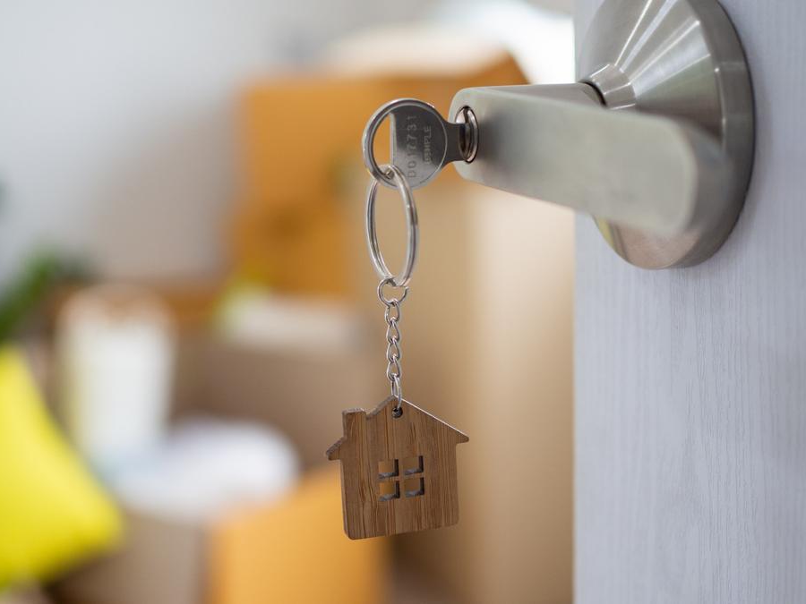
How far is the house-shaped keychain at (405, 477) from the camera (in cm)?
29.4
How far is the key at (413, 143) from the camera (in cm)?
27.0
